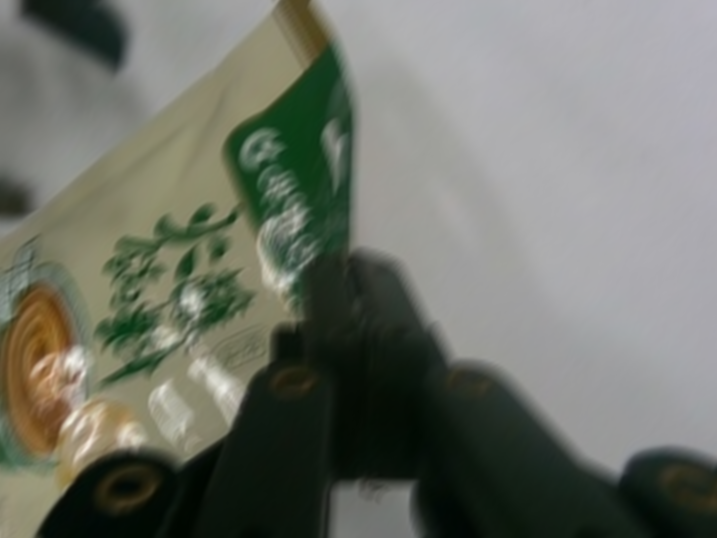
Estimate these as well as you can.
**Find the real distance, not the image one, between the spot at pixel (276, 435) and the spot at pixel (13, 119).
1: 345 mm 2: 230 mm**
2

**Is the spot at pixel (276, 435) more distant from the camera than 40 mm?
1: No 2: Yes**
2

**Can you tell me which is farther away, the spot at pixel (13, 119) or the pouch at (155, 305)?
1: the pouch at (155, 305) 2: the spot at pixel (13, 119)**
2

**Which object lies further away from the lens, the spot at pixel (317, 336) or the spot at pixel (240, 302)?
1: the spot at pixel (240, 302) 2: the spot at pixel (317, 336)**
1

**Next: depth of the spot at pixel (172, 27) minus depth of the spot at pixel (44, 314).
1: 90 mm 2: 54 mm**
2

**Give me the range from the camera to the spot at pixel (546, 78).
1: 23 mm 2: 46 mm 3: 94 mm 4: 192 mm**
4

